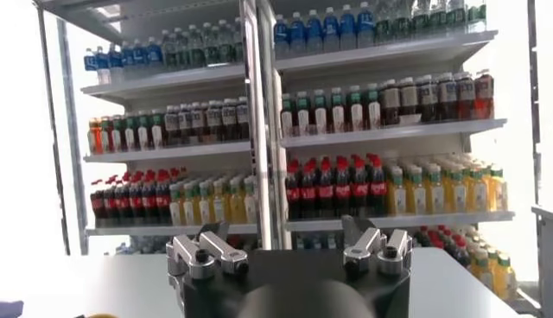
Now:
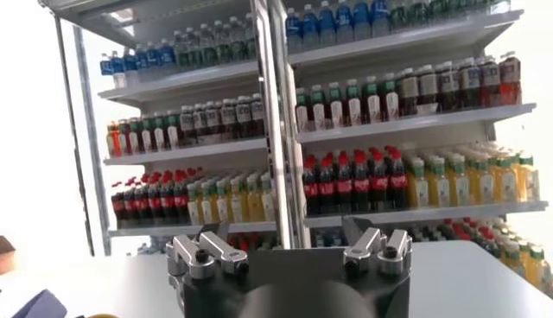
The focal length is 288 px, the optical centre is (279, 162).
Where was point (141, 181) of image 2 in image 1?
[122, 179]
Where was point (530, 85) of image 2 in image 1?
[503, 101]
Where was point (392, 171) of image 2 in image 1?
[372, 178]
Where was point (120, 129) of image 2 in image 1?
[102, 126]
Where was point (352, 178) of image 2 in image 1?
[333, 184]
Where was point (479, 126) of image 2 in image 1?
[455, 138]
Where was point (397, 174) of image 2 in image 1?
[377, 181]
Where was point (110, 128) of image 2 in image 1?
[92, 124]
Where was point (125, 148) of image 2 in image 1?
[107, 145]
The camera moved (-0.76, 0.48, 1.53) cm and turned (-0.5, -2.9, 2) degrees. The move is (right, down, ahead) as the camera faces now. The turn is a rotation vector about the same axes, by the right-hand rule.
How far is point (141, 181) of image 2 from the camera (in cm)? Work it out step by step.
Match in image 1: (122, 179)
Lens distortion: small
Without the rotation = (122, 179) rotated by (0.5, 2.9, -2) degrees = (141, 181)
Disparity in x = 141 − 141 = 0 px, too small to triangulate
Depth ≈ 148.9 cm
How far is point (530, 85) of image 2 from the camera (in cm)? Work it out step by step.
Match in image 1: (503, 101)
Lens distortion: small
Without the rotation = (503, 101) rotated by (0.5, 2.9, -2) degrees = (525, 87)
Disparity in x = 525 − 530 = -5 px, too small to triangulate
Depth ≈ 118.8 cm
